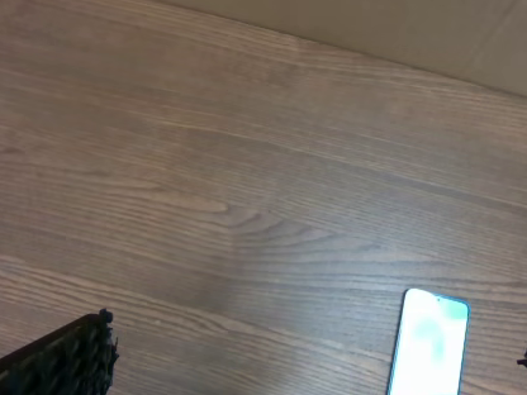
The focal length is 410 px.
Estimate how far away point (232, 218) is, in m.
0.485
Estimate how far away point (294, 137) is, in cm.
52.3
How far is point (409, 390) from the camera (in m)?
0.441
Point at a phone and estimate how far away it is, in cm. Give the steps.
Pixel: (431, 338)
Edges: (395, 353), (461, 362)
Size in pixels = sqrt((461 - 395)**2 + (362 - 353)**2) = 67 px
True size ~ 7.4 cm
Depth = focal length * true size / size in pixels = 410 * 7.4 / 67 = 45.3 cm
